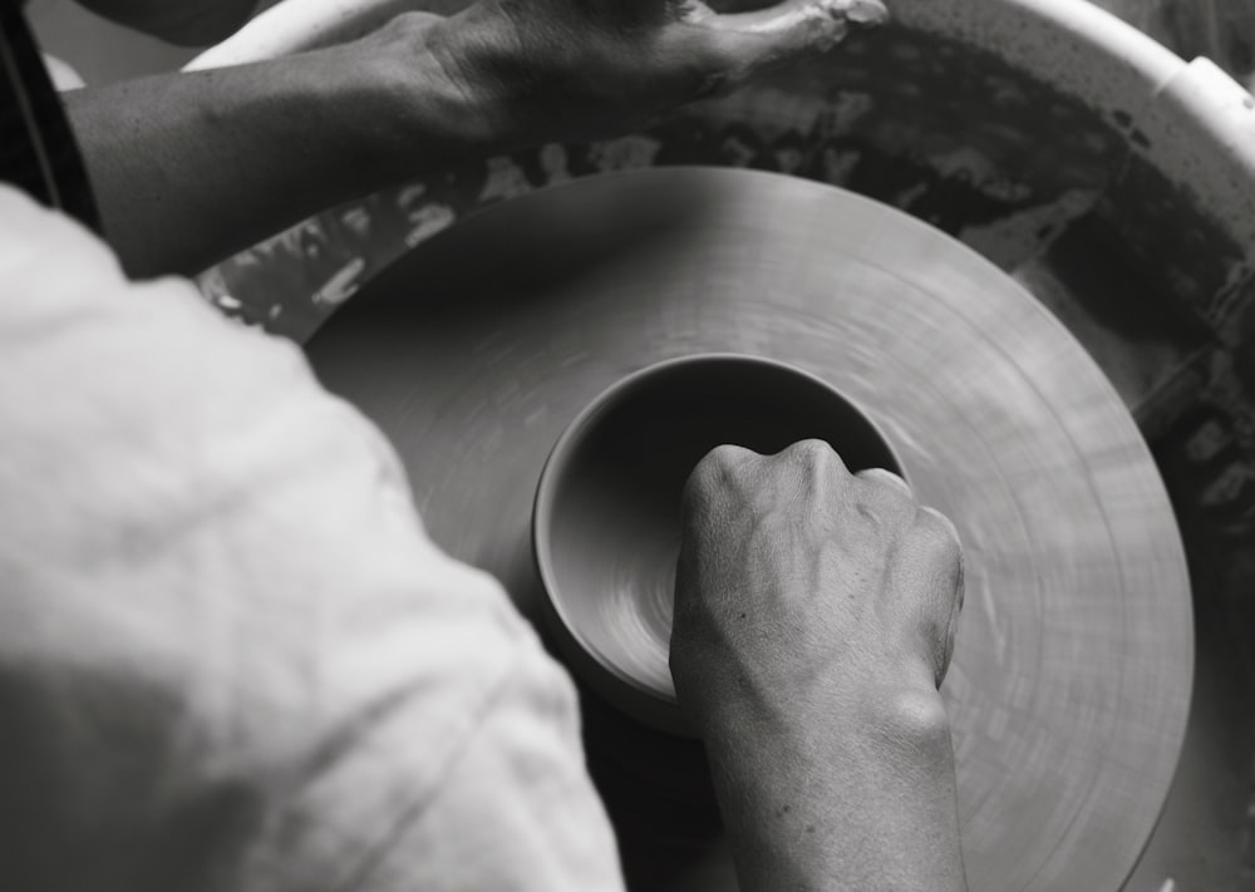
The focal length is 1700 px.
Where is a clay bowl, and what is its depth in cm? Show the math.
Position in the image: (641, 504)
Edges: (562, 651), (762, 361)
Size in pixels = sqrt((762 - 562)**2 + (651 - 361)**2) = 352 px
Physical size ~ 11.0 cm
Depth = focal length * physical size / size in pixels = 1700 * 11.0 / 352 = 53.1 cm
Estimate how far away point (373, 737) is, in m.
0.31
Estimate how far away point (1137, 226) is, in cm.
67.6
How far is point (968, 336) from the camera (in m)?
0.57
